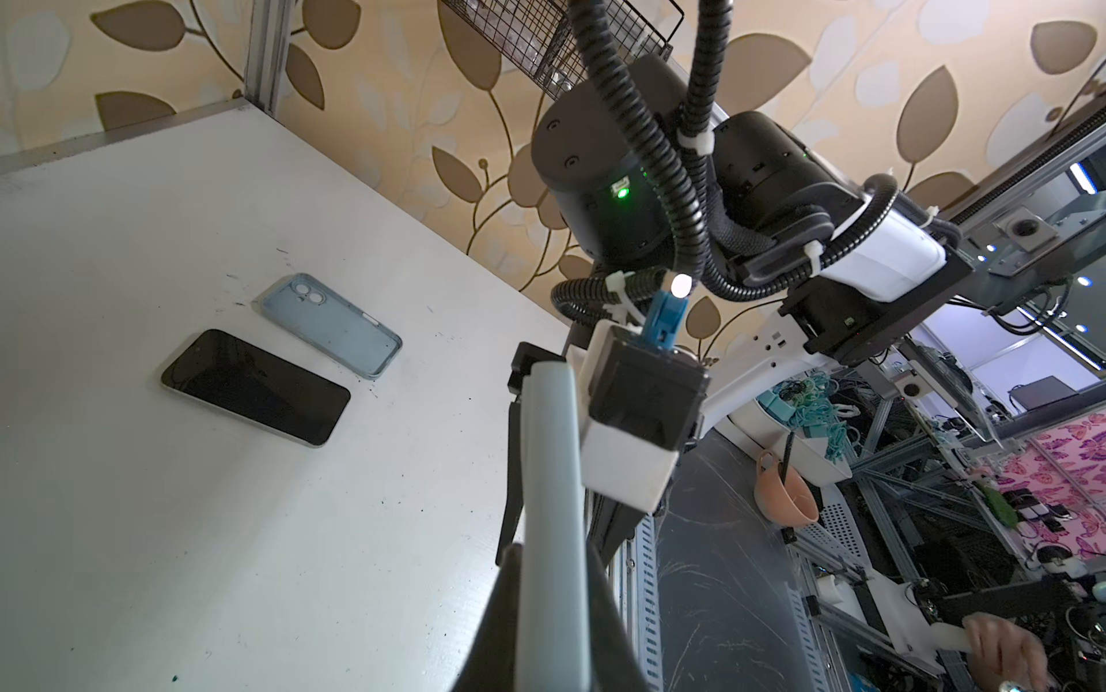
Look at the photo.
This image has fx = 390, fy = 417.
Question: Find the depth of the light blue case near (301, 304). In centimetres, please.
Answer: 46.8 centimetres or so.

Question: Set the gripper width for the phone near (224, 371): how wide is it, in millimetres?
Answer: Looks like 66 millimetres.

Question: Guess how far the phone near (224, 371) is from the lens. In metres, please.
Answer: It's about 0.375 metres away.

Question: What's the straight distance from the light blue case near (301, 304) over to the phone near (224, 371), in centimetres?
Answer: They're about 11.7 centimetres apart.

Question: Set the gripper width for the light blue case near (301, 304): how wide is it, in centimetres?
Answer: About 7.2 centimetres.

